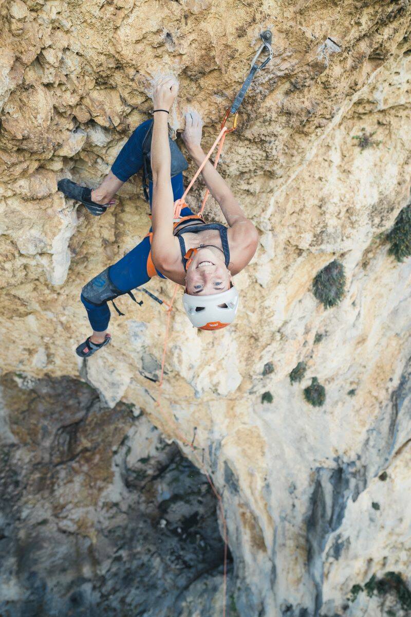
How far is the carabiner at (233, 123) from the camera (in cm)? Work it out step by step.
Opposite edges: (236, 111), (228, 133)
Real size ≈ 20.6 cm
Apparent size = √((236 - 228)² + (133 - 111)²) = 23 px
Focal length ≈ 400 px
Depth = focal length × real size / apparent size = 400 × 20.6 / 23 = 358.3 cm
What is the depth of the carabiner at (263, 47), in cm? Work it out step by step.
Opposite edges: (270, 30), (258, 69)
Real size ≈ 32.3 cm
Apparent size = √((270 - 258)² + (69 - 30)²) = 41 px
Depth = focal length × real size / apparent size = 400 × 32.3 / 41 = 315.1 cm
